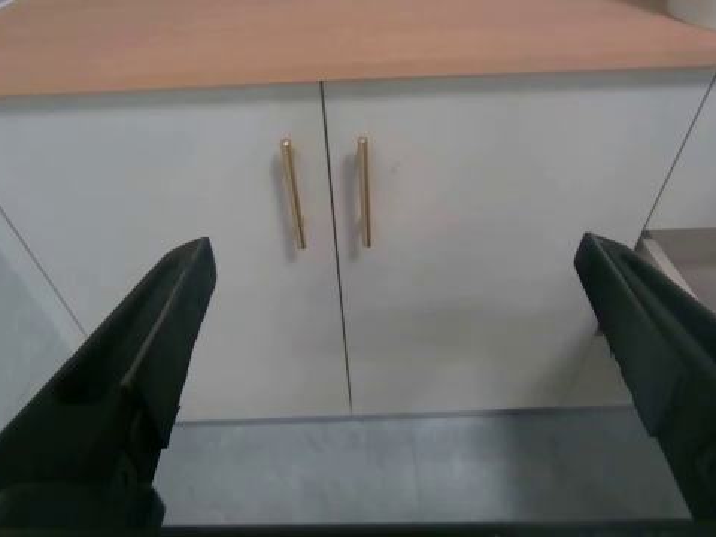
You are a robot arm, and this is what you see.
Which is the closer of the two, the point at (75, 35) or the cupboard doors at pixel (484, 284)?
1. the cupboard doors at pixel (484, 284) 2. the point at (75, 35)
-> 2. the point at (75, 35)
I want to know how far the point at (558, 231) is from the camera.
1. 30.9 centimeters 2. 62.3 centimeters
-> 2. 62.3 centimeters
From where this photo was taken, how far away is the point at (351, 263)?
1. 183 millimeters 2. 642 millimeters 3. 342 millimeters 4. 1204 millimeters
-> 2. 642 millimeters
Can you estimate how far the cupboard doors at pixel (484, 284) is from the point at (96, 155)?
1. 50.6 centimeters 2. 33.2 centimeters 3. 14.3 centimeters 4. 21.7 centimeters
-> 1. 50.6 centimeters
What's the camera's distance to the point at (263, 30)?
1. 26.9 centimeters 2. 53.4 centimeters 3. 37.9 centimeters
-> 2. 53.4 centimeters
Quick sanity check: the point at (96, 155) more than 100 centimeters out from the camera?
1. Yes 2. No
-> 2. No
